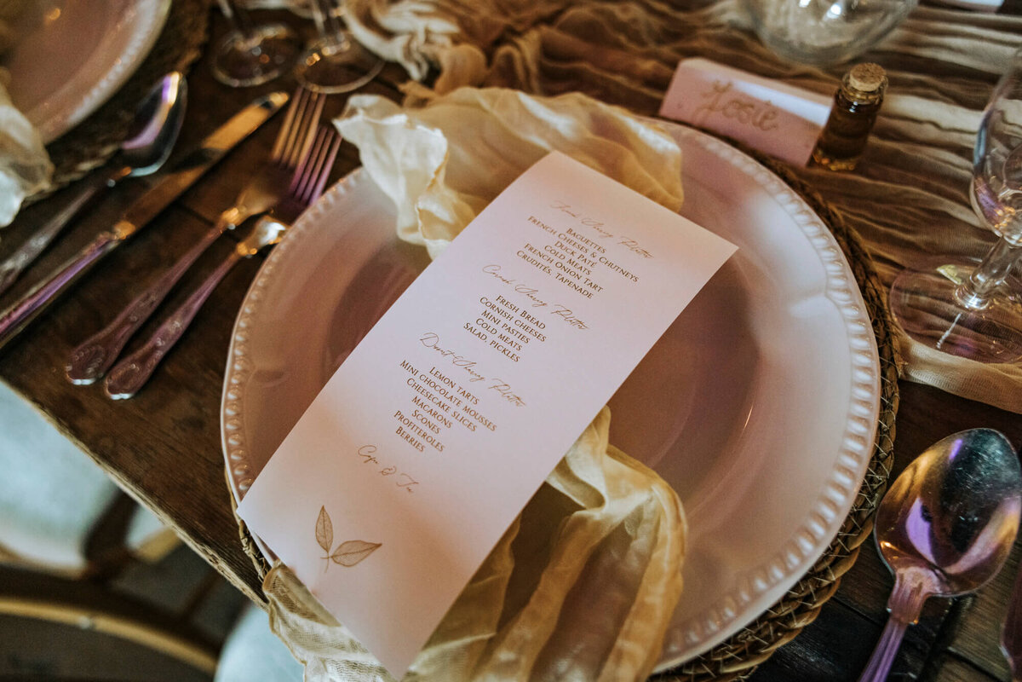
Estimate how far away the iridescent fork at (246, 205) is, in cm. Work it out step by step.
Edges: (324, 95), (77, 385)
Real size ≈ 32.5 cm
Size in pixels = sqrt((324 - 77)^2 + (385 - 95)^2) = 381 px
Focal length ≈ 610 px
Distance = focal length * real size / size in pixels = 610 * 32.5 / 381 = 52.0 cm
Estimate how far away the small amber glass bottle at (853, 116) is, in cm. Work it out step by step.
Edges: (873, 62), (830, 170)
Real size ≈ 8.9 cm
Size in pixels = sqrt((873 - 830)^2 + (170 - 62)^2) = 116 px
Distance = focal length * real size / size in pixels = 610 * 8.9 / 116 = 46.8 cm
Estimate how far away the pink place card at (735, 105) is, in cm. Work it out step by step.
Edges: (671, 78), (821, 134)
Real size ≈ 13.6 cm
Size in pixels = sqrt((821 - 671)^2 + (134 - 78)^2) = 160 px
Distance = focal length * real size / size in pixels = 610 * 13.6 / 160 = 51.9 cm
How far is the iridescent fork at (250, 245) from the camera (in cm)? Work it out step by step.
Edges: (341, 137), (114, 399)
Real size ≈ 28.4 cm
Size in pixels = sqrt((341 - 114)^2 + (399 - 137)^2) = 347 px
Distance = focal length * real size / size in pixels = 610 * 28.4 / 347 = 49.9 cm
